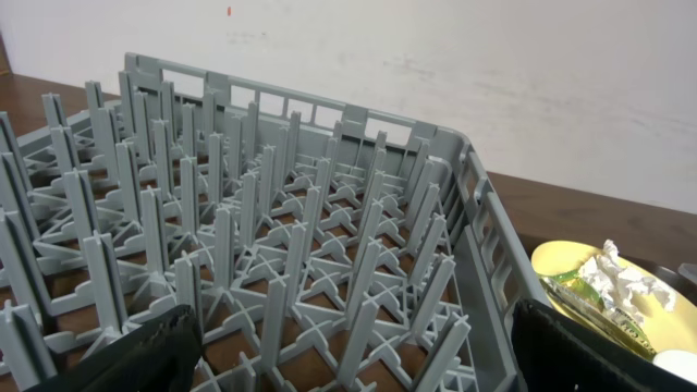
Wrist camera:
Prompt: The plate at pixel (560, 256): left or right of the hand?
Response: Right

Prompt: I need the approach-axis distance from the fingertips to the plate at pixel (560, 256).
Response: 10.7 in

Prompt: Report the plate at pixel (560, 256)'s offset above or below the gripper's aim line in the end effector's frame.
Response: Down by 6.9 in

